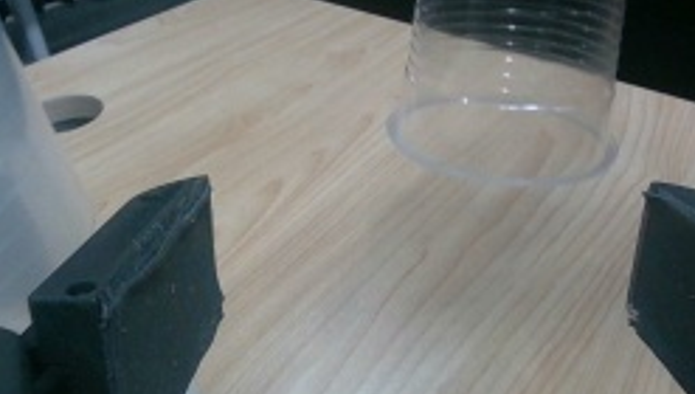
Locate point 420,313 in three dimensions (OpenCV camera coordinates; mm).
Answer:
(31, 50, 259)

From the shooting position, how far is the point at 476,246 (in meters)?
0.291

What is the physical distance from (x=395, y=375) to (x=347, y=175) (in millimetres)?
133

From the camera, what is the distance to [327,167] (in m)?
0.346

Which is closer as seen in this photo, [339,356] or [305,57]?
[339,356]

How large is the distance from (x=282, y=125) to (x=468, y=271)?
16.3 centimetres

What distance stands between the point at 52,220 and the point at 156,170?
258mm

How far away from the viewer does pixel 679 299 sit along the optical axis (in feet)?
0.291

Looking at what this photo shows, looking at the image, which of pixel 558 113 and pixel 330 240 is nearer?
pixel 558 113

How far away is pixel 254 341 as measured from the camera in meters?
0.250

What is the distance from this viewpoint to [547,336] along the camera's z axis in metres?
0.247

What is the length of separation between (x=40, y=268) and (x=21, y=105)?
2.4 cm

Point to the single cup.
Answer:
[510, 32]

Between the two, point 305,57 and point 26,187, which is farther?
point 305,57

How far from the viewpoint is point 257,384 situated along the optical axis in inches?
9.20

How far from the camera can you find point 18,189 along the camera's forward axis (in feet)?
0.291

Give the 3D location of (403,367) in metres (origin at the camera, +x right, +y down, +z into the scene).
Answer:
(0.022, 0.067, 0.238)

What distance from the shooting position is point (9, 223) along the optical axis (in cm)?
8.7
